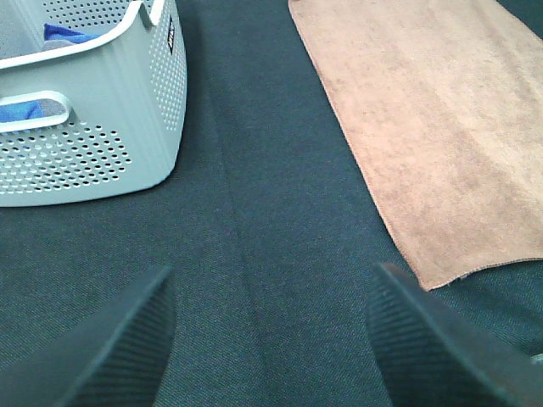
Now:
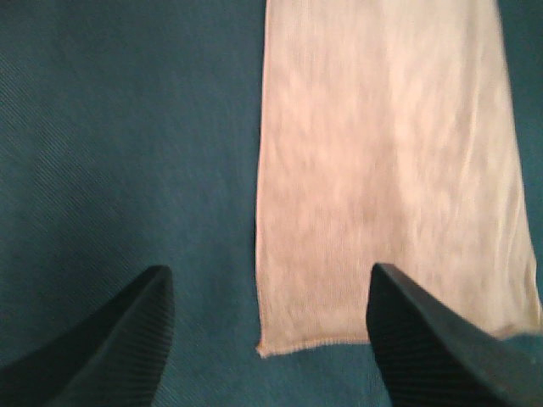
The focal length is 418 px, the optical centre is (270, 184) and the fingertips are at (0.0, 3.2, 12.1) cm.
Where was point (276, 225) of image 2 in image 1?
[397, 214]
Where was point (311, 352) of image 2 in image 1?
[466, 279]
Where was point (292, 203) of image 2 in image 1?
[402, 197]
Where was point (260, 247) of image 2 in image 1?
[392, 230]
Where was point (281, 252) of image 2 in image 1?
[410, 228]
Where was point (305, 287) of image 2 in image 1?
[441, 244]
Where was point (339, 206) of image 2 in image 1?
[443, 186]
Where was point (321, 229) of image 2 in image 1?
[435, 204]
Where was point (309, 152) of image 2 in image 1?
[399, 163]
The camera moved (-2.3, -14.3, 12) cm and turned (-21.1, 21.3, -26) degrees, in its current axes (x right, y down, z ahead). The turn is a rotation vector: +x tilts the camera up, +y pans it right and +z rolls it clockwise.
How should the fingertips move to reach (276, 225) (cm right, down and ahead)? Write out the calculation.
Match in image 1: (397, 214)
Lens distortion: small
Without the rotation = (397, 214) rotated by (21.1, -21.3, 26) degrees = (252, 80)
Parallax in y = 80 - 225 = -145 px
Pixels from centre = 80 - 184 = -104 px
Depth = (focal length * move down - pixels from centre * move ahead) / parallax = (418 * (-14.3) - (-104) * 12) / (-145) = (-5977.4 - (-1248)) / (-145) = -4729.4 / (-145) = 32.6 cm
Right of the camera = (x - centre x) * depth / focal length = (276 - 270) * 32.6 / 418 = 0.5 cm
Down from the camera = (y - centre y) * depth / focal length = (225 - 184) * 32.6 / 418 = 3.2 cm
Offset = (right, down, depth) - fingertips = (0.5, 3.2, 32.6) - (0.0, 3.2, 12.1) = (0.5, 0.0, 20.5) cm
Between the fingers? no
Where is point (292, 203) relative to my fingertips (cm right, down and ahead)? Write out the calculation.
Match in image 1: (402, 197)
Lens distortion: small
Without the rotation = (402, 197) rotated by (21.1, -21.3, 26) degrees = (264, 67)
Parallax in y = 67 - 203 = -136 px
Pixels from centre = 67 - 184 = -117 px
Depth = (focal length * move down - pixels from centre * move ahead) / parallax = (418 * (-14.3) - (-117) * 12) / (-136) = (-5977.4 - (-1404)) / (-136) = -4573.4 / (-136) = 33.6 cm
Right of the camera = (x - centre x) * depth / focal length = (292 - 270) * 33.6 / 418 = 1.8 cm
Down from the camera = (y - centre y) * depth / focal length = (203 - 184) * 33.6 / 418 = 1.5 cm
Offset = (right, down, depth) - fingertips = (1.8, 1.5, 33.6) - (0.0, 3.2, 12.1) = (1.8, -1.7, 21.5) cm
Between the fingers? no
